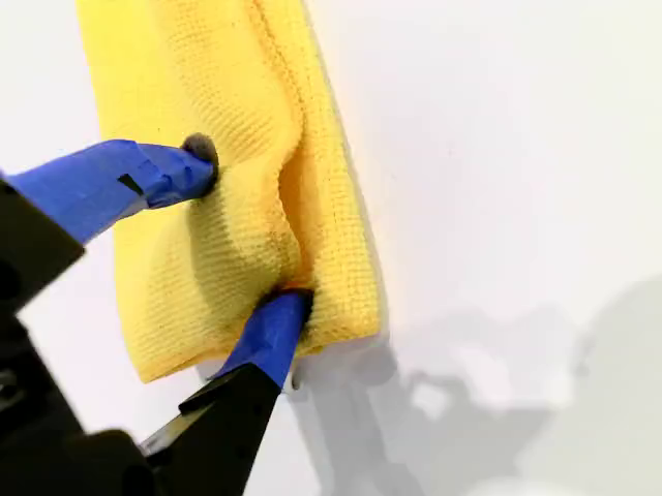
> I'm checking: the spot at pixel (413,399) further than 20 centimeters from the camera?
nope
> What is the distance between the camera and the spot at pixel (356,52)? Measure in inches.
5.5 inches
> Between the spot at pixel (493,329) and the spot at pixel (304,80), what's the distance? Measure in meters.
0.092 meters
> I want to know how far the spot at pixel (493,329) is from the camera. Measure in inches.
4.9 inches
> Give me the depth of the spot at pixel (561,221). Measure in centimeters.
11.2 centimeters
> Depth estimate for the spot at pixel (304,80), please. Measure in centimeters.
14.5 centimeters
